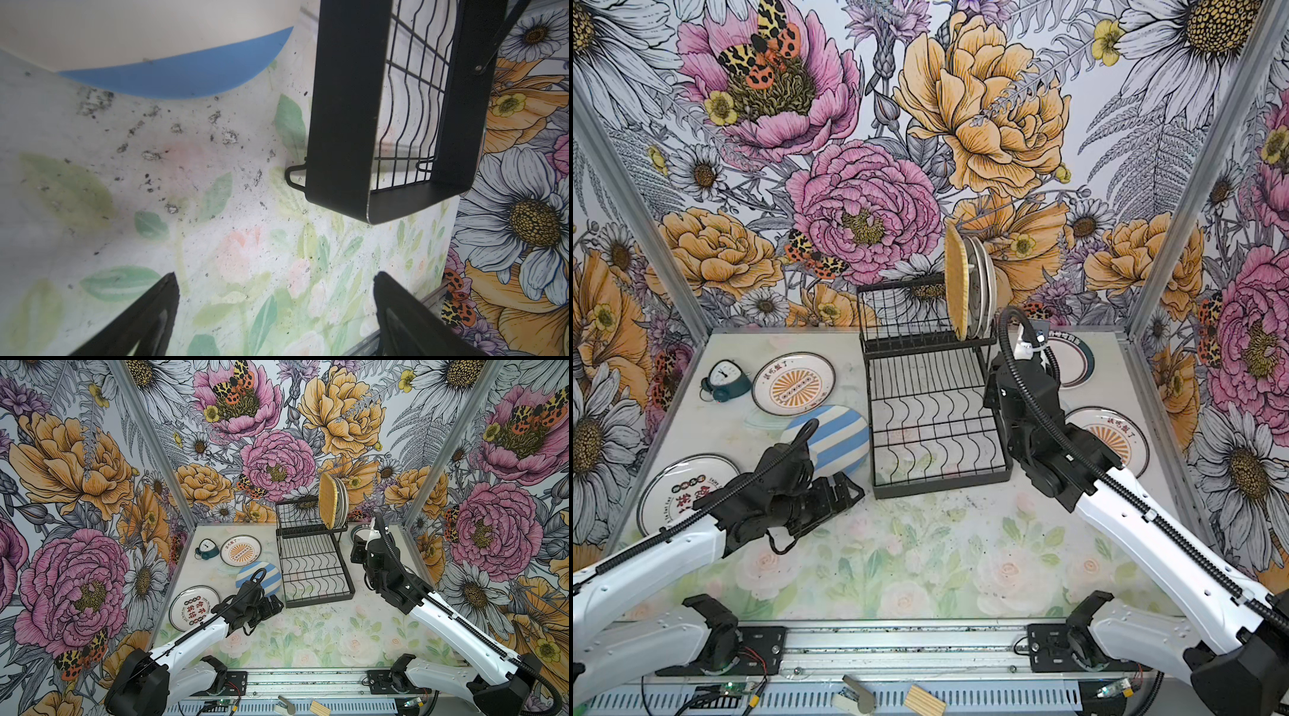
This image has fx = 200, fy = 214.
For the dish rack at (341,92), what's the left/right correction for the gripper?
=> 4.1 cm right
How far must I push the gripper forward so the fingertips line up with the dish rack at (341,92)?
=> 6.7 cm
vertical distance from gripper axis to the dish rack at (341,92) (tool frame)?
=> 7.3 cm up
